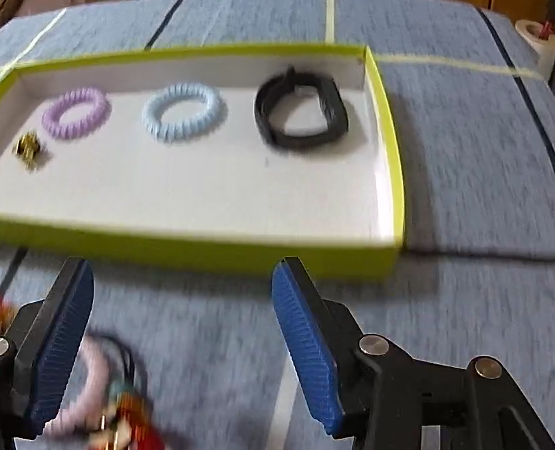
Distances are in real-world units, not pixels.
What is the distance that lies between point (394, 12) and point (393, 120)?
0.151 meters

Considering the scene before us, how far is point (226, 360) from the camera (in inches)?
6.59

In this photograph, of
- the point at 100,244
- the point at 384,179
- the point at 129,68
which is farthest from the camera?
the point at 129,68

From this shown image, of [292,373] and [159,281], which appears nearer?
[292,373]

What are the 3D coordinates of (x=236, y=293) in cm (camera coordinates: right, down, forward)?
(-1.8, 3.1, 18.5)

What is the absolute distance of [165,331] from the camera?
6.86 inches

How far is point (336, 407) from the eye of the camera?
0.074 metres

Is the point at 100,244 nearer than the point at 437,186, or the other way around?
the point at 100,244

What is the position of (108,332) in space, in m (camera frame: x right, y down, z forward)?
(-0.075, 0.051, 0.172)

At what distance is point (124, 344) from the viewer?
168 millimetres

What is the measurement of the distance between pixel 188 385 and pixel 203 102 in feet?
0.603

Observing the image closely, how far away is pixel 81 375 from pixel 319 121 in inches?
7.62

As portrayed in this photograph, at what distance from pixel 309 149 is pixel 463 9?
254mm

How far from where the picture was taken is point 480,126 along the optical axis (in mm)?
240

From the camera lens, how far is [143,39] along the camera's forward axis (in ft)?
1.071

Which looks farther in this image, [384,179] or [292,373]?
[384,179]

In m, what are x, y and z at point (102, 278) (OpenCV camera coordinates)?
(-0.085, 0.028, 0.189)

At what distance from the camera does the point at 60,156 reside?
0.239 meters

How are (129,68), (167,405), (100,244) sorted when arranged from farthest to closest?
(129,68) > (100,244) > (167,405)

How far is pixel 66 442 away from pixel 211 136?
0.616 ft

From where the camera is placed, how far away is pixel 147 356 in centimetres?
16.7

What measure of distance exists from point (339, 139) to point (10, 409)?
0.217m

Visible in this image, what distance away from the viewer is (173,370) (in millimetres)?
164
